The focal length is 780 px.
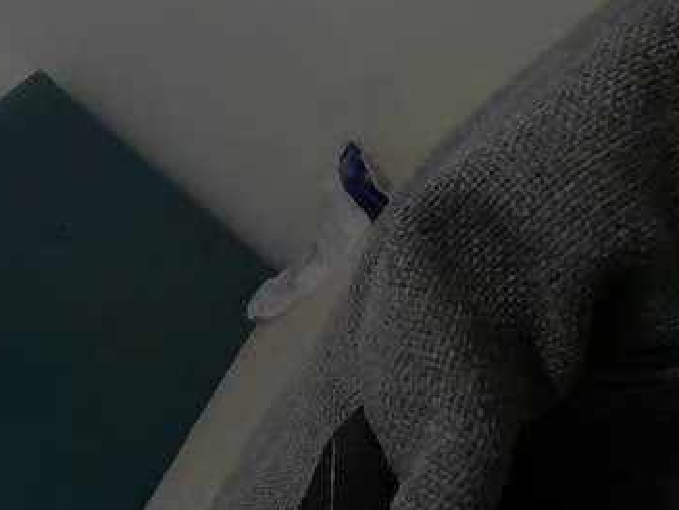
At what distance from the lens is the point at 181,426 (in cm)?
99.2

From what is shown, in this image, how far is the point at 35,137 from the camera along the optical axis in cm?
101.9

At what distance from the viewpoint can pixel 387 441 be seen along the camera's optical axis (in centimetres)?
7.5

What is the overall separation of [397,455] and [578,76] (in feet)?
0.13

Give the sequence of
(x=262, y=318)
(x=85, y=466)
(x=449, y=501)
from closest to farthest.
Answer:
(x=449, y=501) → (x=85, y=466) → (x=262, y=318)

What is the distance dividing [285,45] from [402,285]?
3.168ft

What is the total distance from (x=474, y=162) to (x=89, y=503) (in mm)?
904

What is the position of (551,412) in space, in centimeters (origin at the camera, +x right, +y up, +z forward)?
(2.2, -1.7, 8.1)

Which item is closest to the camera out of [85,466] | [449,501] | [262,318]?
[449,501]

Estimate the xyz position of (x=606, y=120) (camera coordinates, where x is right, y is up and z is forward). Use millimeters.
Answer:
(24, 12, 72)

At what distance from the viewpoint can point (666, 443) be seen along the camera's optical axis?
81 millimetres

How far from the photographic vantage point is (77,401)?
2.999ft

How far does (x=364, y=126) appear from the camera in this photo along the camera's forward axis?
3.364ft

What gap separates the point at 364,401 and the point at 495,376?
0.02 metres

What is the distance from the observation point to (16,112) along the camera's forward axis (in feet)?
3.32

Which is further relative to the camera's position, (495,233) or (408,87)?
(408,87)

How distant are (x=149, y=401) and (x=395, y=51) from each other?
526 mm

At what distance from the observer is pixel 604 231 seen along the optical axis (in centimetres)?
7.3

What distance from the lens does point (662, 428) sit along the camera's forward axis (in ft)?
0.26

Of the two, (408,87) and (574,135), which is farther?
(408,87)

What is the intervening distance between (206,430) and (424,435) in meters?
0.92

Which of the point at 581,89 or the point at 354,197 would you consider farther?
the point at 354,197

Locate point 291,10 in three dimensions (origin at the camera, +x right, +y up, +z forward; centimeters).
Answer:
(-5.8, 29.4, 97.0)
